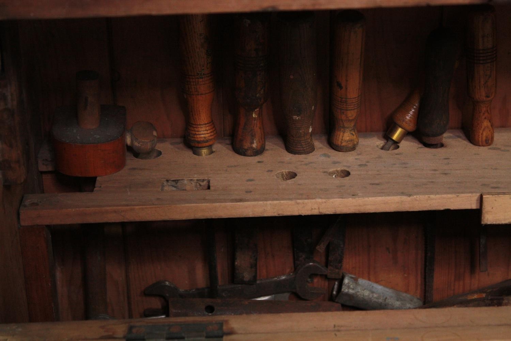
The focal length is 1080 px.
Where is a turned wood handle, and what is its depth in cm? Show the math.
Location: (251, 82)
Edges: (249, 155), (253, 14)
Apparent size = sqrt((253 - 249)**2 + (155 - 14)**2) = 141 px
Physical size ~ 13.3 cm
Distance = focal length * physical size / apparent size = 1080 * 13.3 / 141 = 101.9 cm
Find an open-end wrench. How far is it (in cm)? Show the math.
Location: (249, 291)
Edges: (146, 294), (326, 273)
Apparent size = sqrt((326 - 146)**2 + (294 - 273)**2) = 181 px
Physical size ~ 19.5 cm
Distance = focal length * physical size / apparent size = 1080 * 19.5 / 181 = 116.4 cm
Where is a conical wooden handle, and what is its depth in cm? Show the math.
Location: (347, 79)
Edges: (343, 151), (350, 10)
Apparent size = sqrt((350 - 343)**2 + (151 - 10)**2) = 141 px
Physical size ~ 13.5 cm
Distance = focal length * physical size / apparent size = 1080 * 13.5 / 141 = 103.4 cm
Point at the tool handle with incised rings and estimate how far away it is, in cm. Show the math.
Location: (197, 82)
Edges: (193, 15), (202, 154)
Apparent size = sqrt((202 - 193)**2 + (154 - 15)**2) = 139 px
Physical size ~ 13.3 cm
Distance = focal length * physical size / apparent size = 1080 * 13.3 / 139 = 103.3 cm
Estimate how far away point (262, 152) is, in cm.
107.3
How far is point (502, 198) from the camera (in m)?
0.98
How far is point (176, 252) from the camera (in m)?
1.16
